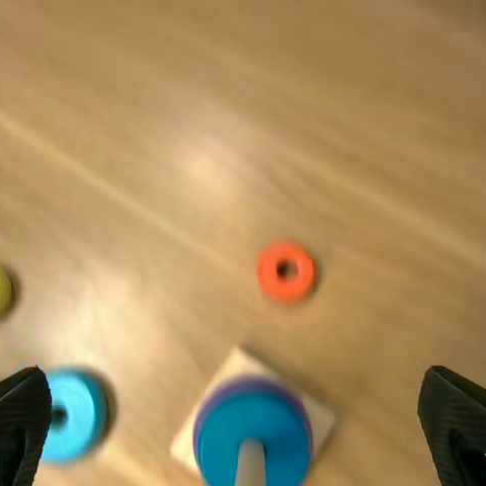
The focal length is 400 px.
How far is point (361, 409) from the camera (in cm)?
28.3
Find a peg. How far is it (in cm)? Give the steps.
Pixel: (250, 463)
Endpoints: (238, 462), (264, 462)
Apparent span = 264 - 238 = 26 px
True span ≈ 1.4 cm
Distance from the camera = focal length × true span / apparent span = 400 × 1.4 / 26 = 21.5 cm
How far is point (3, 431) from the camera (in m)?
0.078
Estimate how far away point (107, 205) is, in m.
0.325
